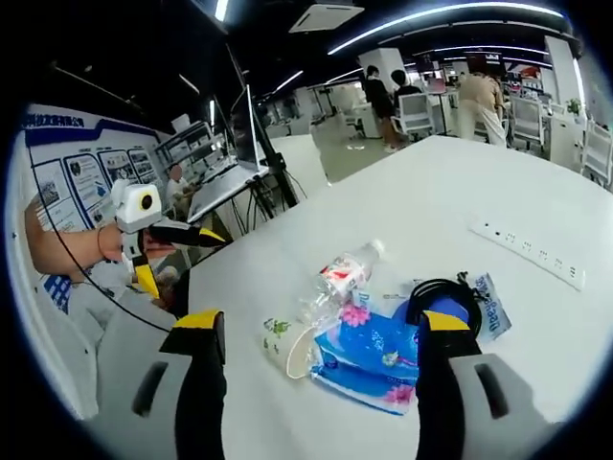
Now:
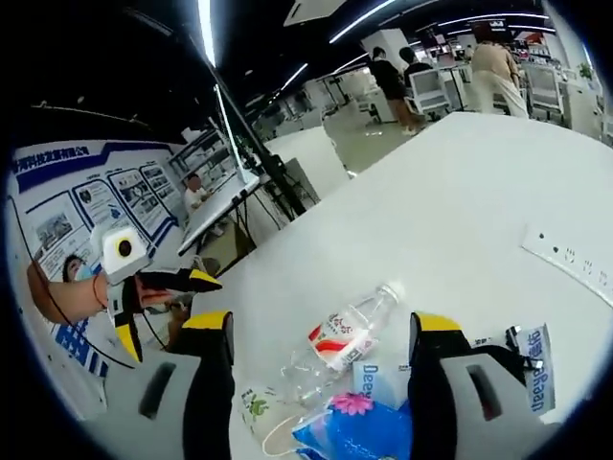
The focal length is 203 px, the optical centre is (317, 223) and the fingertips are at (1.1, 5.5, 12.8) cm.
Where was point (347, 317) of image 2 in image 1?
[346, 258]
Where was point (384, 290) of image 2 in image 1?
[371, 245]
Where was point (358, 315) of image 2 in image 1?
[354, 258]
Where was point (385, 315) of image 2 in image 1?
[371, 264]
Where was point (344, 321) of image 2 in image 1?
[345, 260]
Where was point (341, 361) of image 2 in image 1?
[344, 288]
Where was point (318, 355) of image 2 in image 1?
[327, 283]
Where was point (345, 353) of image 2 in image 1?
[347, 281]
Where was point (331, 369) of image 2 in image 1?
[337, 294]
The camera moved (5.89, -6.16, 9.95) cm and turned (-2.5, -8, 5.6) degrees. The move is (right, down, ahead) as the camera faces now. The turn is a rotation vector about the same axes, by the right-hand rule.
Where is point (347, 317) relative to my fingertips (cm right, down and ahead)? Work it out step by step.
Same point in image 1: (346, 258)
Lens distortion: too large to triangulate
Depth: about 18.4 cm
Right of the camera: about 3.0 cm
Down from the camera: about 9.4 cm
Offset = (right, down, depth) - fingertips = (3.0, 9.4, 18.4) - (1.1, 5.5, 12.8) = (1.9, 3.9, 5.6) cm
Between the fingers? no
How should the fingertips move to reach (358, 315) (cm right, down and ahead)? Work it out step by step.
Same point in image 1: (354, 258)
Lens distortion: too large to triangulate
Depth: about 18.3 cm
Right of the camera: about 4.1 cm
Down from the camera: about 9.2 cm
Offset = (right, down, depth) - fingertips = (4.1, 9.2, 18.3) - (1.1, 5.5, 12.8) = (3.0, 3.7, 5.5) cm
Between the fingers? no
